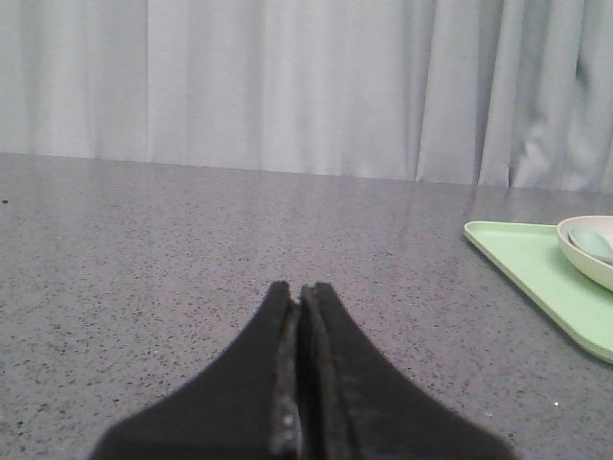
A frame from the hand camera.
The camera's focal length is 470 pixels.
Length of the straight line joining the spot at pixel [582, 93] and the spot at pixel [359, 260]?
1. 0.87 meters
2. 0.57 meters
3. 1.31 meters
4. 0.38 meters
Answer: 2
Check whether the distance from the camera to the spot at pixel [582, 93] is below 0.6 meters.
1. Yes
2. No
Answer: 2
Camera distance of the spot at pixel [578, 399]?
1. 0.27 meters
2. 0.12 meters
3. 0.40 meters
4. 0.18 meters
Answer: 1
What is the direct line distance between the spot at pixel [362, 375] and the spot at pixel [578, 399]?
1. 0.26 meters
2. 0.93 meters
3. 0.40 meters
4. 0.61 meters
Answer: 1
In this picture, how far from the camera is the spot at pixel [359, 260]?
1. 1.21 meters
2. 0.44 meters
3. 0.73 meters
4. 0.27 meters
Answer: 2
